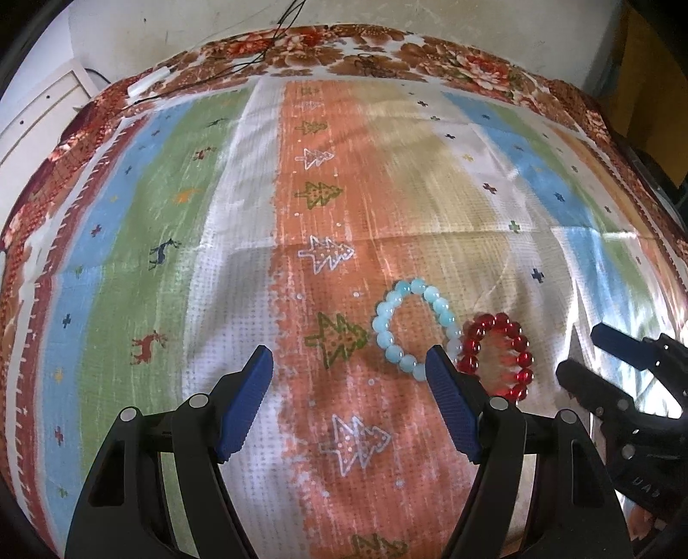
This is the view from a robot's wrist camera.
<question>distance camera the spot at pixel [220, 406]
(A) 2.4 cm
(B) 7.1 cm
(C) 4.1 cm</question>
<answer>(B)</answer>
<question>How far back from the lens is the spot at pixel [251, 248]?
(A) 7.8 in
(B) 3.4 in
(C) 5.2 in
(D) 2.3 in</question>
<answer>(A)</answer>
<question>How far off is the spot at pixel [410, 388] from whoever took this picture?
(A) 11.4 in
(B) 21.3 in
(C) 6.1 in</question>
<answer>(C)</answer>
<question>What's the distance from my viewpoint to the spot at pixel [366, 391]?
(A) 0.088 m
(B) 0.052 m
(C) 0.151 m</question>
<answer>(C)</answer>
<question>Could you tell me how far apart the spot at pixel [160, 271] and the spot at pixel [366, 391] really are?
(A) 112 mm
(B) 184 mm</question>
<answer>(B)</answer>
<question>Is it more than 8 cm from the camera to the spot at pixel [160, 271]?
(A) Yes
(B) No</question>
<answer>(A)</answer>
